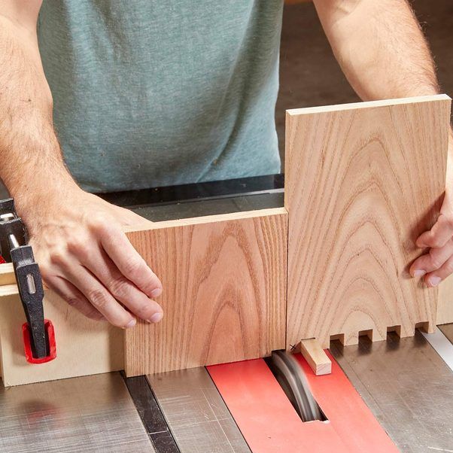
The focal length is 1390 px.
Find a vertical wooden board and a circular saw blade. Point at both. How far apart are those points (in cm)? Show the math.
Vertical wooden board: at (362, 214), depth ~ 121.6 cm
Circular saw blade: at (295, 385), depth ~ 121.2 cm
Gap in the image plane ~ 16.0 cm
Depth gap = 121.6 - 121.2 = 0.4 cm
Distance = sqrt(gap in the image plane**2 + depth gap**2) = sqrt(16.0**2 + 0.4**2) = 16.0 cm
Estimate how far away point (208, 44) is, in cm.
149.9
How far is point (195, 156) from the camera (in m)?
1.59
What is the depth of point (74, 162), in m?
1.55
